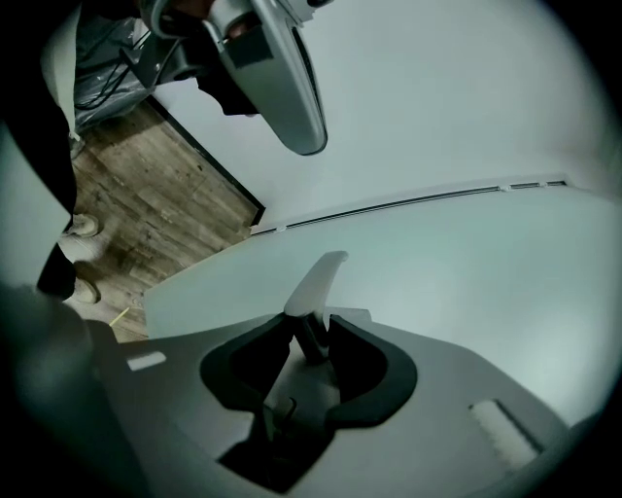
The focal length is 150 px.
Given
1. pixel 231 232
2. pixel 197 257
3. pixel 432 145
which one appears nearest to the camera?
pixel 432 145

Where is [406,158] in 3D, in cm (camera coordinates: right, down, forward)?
(44.8, -41.3, 55.6)

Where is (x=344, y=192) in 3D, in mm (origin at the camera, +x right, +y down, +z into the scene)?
(185, -301, 781)

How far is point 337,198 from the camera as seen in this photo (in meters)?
0.817

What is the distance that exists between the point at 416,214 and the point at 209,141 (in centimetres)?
128.7

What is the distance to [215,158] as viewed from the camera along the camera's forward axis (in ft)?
2.784

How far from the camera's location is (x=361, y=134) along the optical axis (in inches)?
22.28

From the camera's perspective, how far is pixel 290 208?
3.302 ft

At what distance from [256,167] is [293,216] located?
422mm

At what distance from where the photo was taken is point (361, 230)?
64.2 cm

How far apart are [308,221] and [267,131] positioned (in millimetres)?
563

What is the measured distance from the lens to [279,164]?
2.737ft

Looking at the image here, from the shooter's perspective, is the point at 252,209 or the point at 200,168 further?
the point at 252,209

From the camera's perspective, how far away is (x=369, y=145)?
58.7cm

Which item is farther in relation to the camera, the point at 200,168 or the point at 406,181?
the point at 200,168

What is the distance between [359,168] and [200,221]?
3.212 ft

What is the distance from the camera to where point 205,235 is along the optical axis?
0.811m
